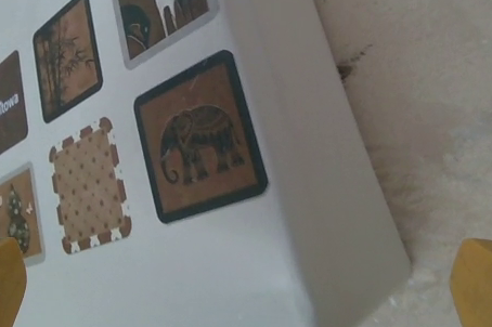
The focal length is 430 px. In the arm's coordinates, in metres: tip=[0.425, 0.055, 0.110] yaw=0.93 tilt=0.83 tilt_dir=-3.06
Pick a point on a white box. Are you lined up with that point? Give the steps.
White box: at (263, 279)
Where the gripper would land, going straight down: (264, 258)
Offset right in the picture ≈ -0.001 m
Offset up in the picture ≈ -0.006 m
Picture right, in the arm's axes = (cos(yaw), sin(yaw)) = (cos(0.93), sin(0.93)) = (0.598, 0.802)
Picture up, in the arm's axes = (-sin(yaw), cos(yaw)) = (-0.802, 0.598)
Move = offset right × picture right + offset up × picture up = -0.001 × (0.598, 0.802) + (-0.006) × (-0.802, 0.598) = (0.004, -0.004) m
New position = tip + move = (0.425, 0.055) + (0.004, -0.004) = (0.429, 0.051) m
Length of the move = √(0.004² + (-0.004)²) = 0.006 m
Lined up (within 0.02 m)? 0.006 < 0.02, so yes
